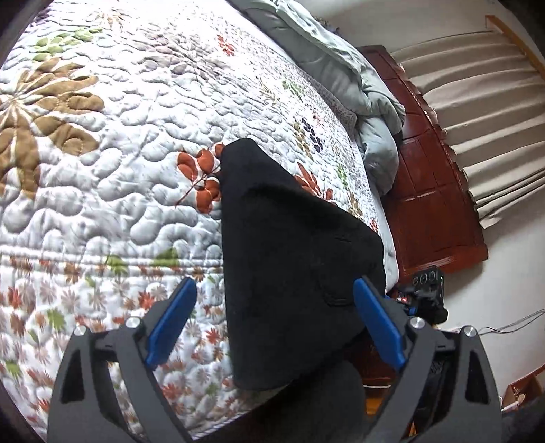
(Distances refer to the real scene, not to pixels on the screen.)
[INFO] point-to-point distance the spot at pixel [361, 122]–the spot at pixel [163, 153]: 0.91m
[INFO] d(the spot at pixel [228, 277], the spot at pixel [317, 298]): 0.10m
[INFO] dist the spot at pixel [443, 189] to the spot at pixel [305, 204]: 1.16m
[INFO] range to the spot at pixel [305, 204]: 0.22m
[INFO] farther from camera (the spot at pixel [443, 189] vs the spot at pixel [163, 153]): the spot at pixel [443, 189]
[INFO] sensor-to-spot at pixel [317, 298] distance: 0.20m
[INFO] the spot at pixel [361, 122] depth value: 0.82m
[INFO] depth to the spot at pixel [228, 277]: 0.17m
